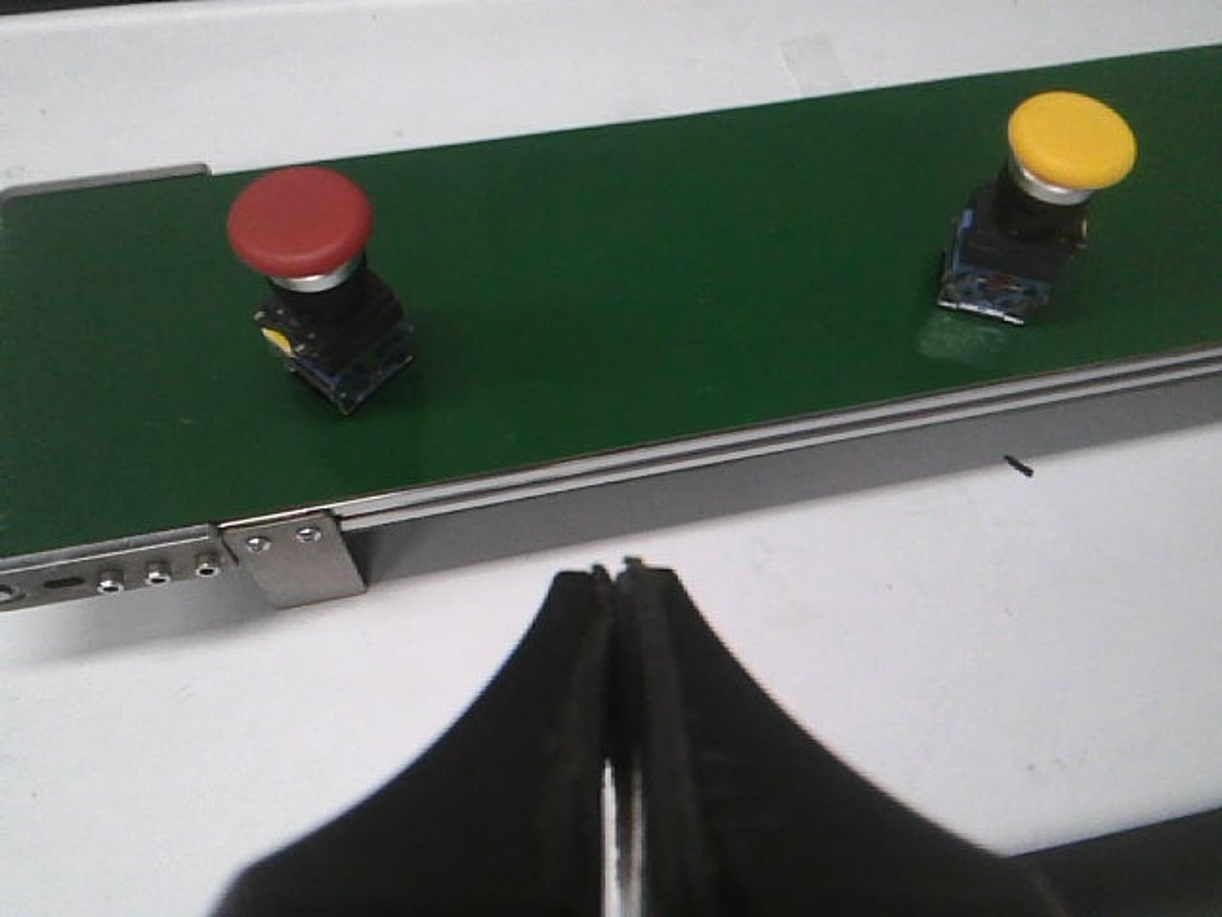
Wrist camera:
> After turning the printed photo 180 degrees, which side of the red button at [298, 220] is the yellow cap at [1072, 142] on, left or right?
Left
> Knock the red button at [298, 220] into the yellow cap at [1072, 142]: which way does the yellow cap at [1072, 142] go on camera, left or right?
Right
